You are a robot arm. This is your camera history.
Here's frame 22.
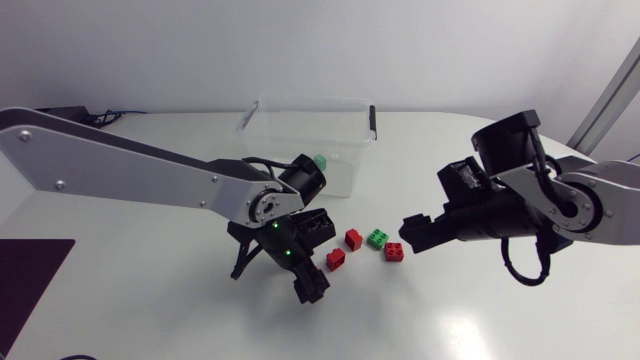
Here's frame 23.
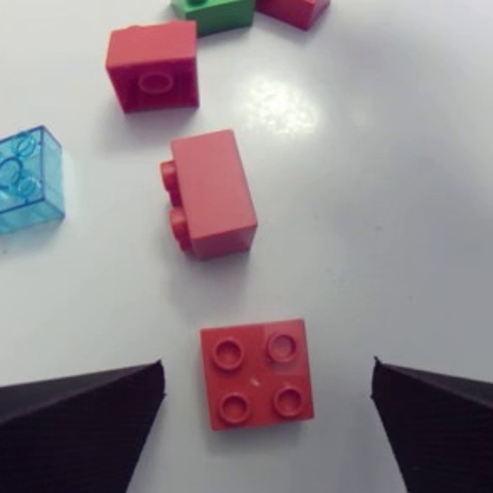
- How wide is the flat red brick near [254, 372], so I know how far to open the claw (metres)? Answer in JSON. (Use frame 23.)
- {"result_m": 0.031}
